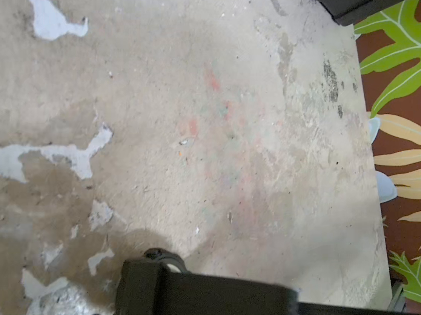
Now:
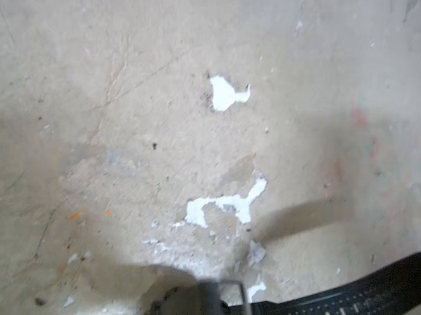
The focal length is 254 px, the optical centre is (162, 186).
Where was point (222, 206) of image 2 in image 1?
[50, 157]
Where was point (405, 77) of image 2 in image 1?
[252, 52]
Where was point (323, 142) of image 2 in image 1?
[178, 98]
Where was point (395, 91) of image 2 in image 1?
[244, 63]
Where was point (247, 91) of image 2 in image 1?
[83, 25]
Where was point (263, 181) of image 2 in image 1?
[107, 132]
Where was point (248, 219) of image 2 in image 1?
[89, 174]
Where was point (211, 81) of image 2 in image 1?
out of view
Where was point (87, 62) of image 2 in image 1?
out of view
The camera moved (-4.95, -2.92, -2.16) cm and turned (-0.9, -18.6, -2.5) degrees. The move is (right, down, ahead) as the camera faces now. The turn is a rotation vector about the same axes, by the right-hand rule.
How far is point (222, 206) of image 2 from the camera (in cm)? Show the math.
Same point in image 1: (50, 157)
Lens distortion: small
Corrected for the turn = (50, 157) rotated by (0.9, 18.6, 2.5) degrees = (140, 153)
Shift in x = 140 - 222 = -82 px
Pixels from centre = 140 - 162 = -22 px
Depth = (focal length * move right - pixels from centre * move ahead) / shift = (254 * (-4.95) - (-22) * (-2.16)) / (-82) = (-1257.3 - 47.52) / (-82) = -1304.82 / (-82) = 15.9 cm
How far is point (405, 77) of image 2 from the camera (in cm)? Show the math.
Same point in image 1: (252, 52)
Lens distortion: small, but non-square pixels can throw off triangulation
Estimated depth ≈ 22.5 cm
